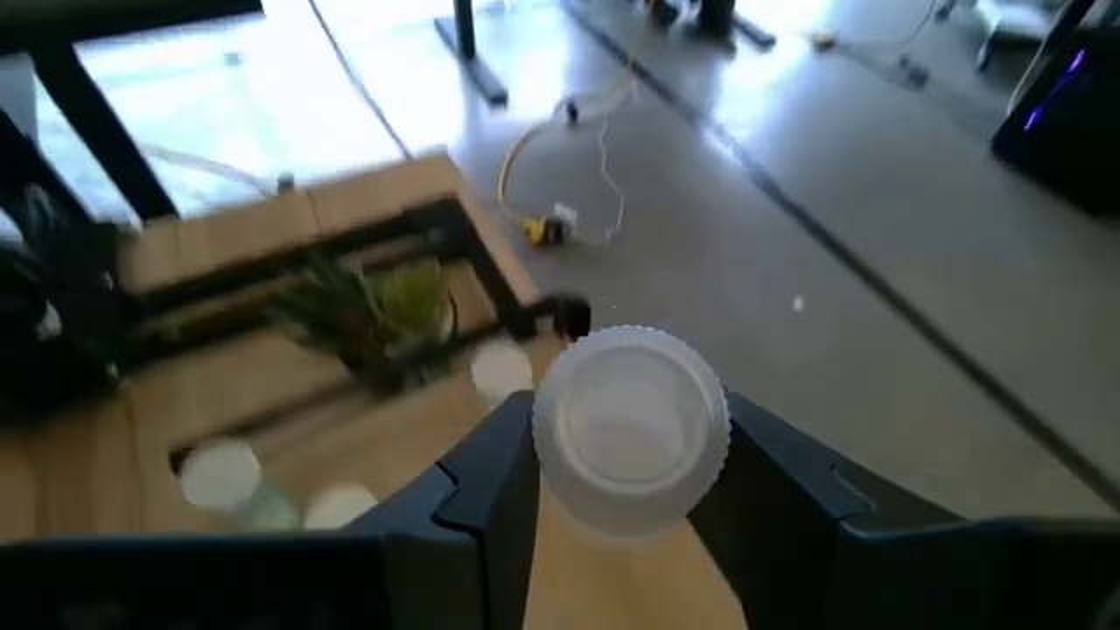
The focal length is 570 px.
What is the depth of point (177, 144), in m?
1.97
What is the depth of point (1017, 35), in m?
2.43
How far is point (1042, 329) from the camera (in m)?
1.66
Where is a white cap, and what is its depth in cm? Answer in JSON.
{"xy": [632, 426], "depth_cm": 8.7}
